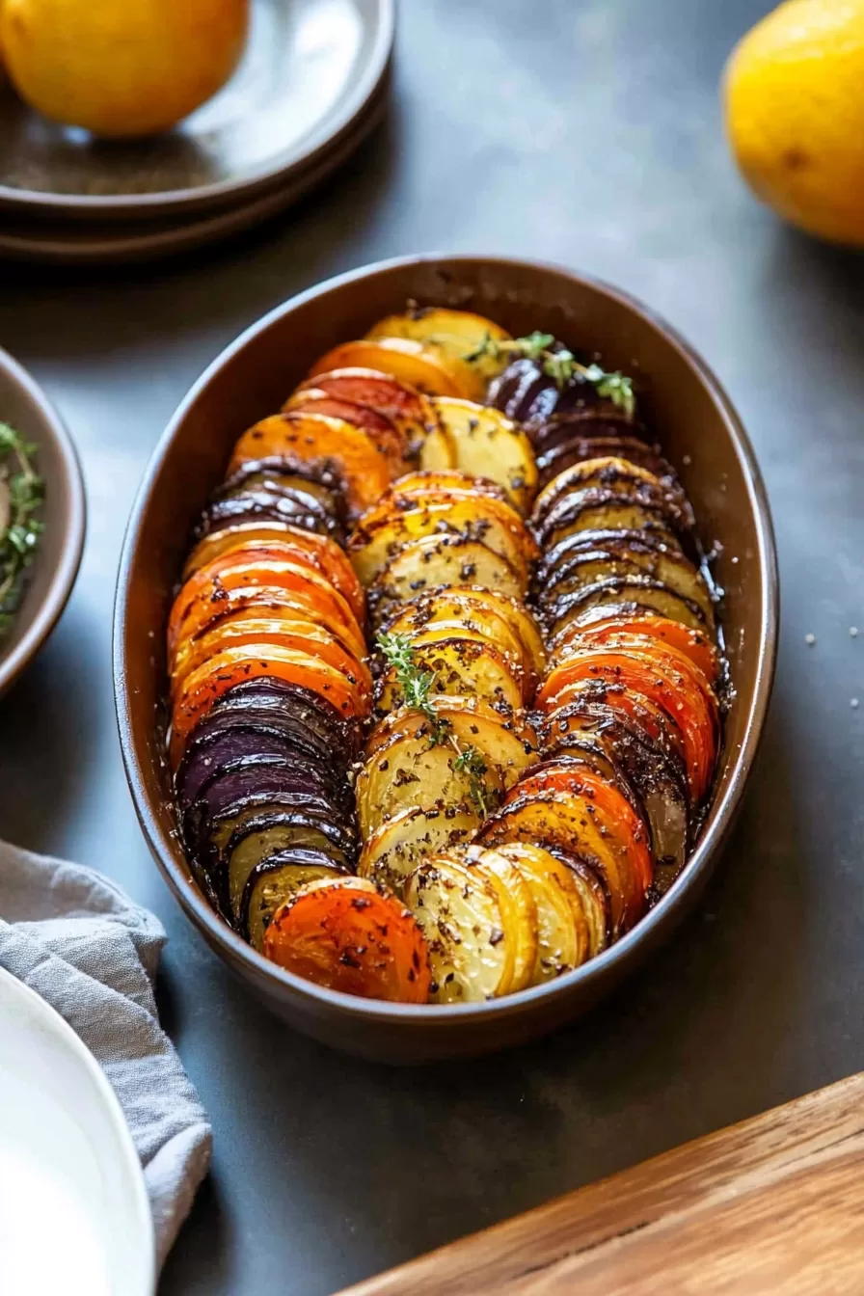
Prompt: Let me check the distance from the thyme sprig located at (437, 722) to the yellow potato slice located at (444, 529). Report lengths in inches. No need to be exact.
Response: 3 inches

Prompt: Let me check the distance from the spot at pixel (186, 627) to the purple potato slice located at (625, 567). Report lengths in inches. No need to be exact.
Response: 5 inches

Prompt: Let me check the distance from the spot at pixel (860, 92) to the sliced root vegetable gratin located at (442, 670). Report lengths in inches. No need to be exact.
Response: 10 inches

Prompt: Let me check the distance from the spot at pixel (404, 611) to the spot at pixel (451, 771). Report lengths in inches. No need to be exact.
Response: 2 inches

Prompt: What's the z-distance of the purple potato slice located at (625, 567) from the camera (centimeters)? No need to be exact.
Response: 60 centimeters

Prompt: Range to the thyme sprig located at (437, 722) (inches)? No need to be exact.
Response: 22 inches

